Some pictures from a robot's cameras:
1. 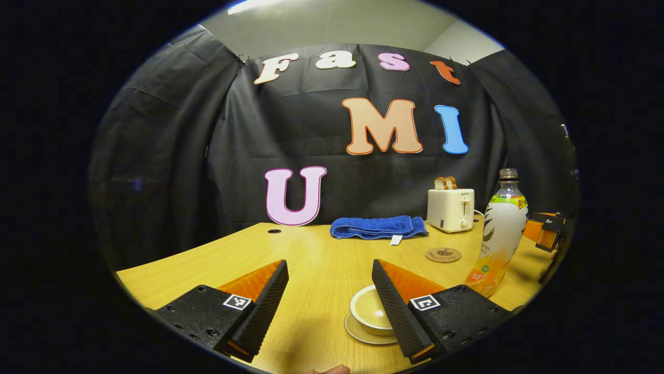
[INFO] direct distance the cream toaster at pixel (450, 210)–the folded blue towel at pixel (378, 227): 0.288 meters.
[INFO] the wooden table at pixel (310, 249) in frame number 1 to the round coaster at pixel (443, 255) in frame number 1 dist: 0.368 meters.
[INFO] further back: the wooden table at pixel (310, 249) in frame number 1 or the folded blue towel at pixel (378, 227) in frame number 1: The folded blue towel.
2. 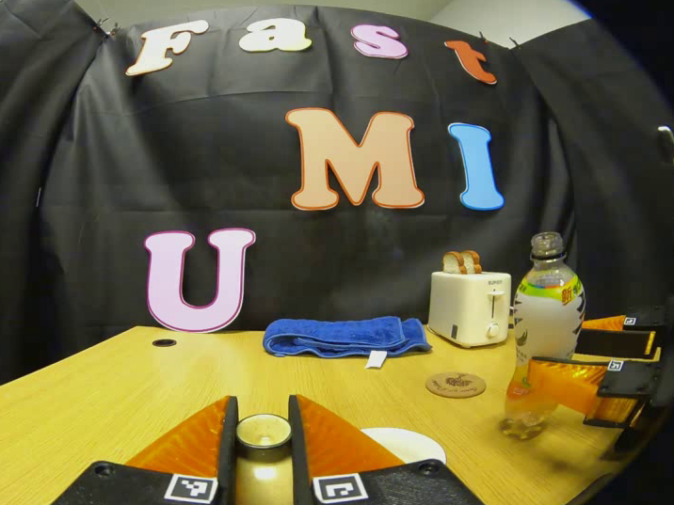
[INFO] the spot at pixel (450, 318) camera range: 0.696 meters.
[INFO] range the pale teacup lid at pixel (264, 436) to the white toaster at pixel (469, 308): 0.619 meters.
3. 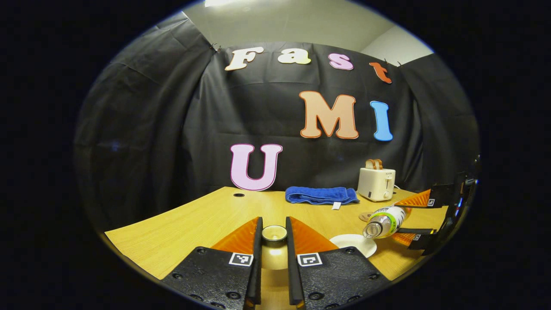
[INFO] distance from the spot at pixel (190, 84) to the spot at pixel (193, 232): 1.222 meters.
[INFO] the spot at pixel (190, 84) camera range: 0.861 meters.
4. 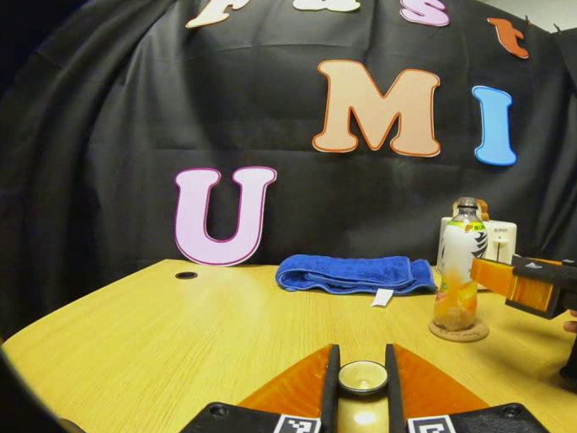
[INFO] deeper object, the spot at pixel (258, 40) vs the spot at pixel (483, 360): The spot at pixel (258, 40).
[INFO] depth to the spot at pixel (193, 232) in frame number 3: 0.240 meters.
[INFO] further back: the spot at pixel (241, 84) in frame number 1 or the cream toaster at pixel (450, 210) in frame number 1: The spot at pixel (241, 84) in frame number 1.
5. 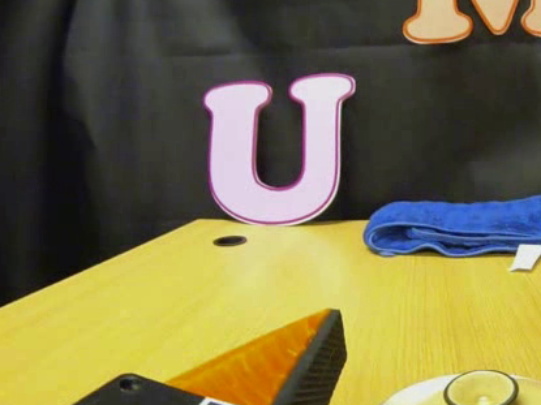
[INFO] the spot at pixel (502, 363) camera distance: 0.260 meters.
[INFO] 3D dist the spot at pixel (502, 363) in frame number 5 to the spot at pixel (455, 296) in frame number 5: 0.147 meters.
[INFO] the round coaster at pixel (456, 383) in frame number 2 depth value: 0.418 meters.
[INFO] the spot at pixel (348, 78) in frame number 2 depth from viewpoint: 0.935 meters.
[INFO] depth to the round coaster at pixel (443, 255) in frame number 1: 0.319 meters.
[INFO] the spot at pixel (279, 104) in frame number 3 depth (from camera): 0.884 meters.
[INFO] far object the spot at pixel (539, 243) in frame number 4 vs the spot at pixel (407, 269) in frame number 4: The spot at pixel (539, 243) in frame number 4.
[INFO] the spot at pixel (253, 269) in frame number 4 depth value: 0.779 meters.
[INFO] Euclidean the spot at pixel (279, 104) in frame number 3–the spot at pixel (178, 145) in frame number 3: 0.790 meters.
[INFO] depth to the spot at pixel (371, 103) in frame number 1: 0.815 meters.
